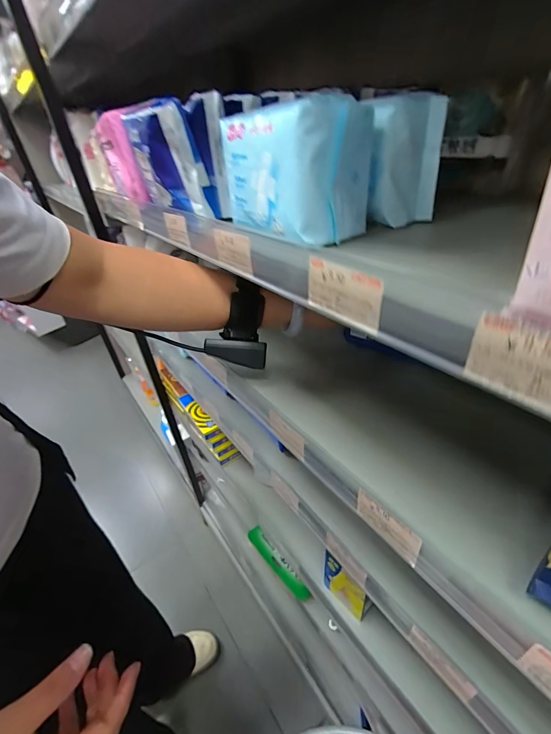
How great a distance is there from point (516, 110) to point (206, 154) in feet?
0.948

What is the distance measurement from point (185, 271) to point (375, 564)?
35.6cm

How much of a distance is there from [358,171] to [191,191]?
16.1 centimetres

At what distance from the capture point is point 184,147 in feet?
0.993

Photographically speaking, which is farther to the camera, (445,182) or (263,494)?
(263,494)

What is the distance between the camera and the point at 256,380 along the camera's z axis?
0.416m

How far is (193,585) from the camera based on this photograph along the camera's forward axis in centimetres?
103.1

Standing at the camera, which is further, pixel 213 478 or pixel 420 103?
pixel 213 478

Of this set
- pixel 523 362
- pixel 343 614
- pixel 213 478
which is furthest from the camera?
pixel 213 478

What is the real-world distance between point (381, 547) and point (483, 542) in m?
0.154

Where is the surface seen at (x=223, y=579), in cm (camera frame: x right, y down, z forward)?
(-15.6, 63.9, 102.6)

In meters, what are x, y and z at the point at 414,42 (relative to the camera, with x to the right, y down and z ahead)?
(0.213, -0.500, 0.534)

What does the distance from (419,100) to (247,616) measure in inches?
44.90

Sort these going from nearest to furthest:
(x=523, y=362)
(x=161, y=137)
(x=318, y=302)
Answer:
1. (x=523, y=362)
2. (x=318, y=302)
3. (x=161, y=137)

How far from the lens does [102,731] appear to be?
0.771 feet

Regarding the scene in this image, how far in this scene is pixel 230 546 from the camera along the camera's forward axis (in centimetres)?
96.5

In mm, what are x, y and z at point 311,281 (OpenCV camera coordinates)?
(22, -52, 211)

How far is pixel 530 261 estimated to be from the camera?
126mm

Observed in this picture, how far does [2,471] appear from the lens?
0.326 m

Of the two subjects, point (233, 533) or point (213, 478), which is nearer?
point (213, 478)

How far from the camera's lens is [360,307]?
18.6cm

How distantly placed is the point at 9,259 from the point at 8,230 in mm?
21

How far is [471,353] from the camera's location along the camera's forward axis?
0.145 metres
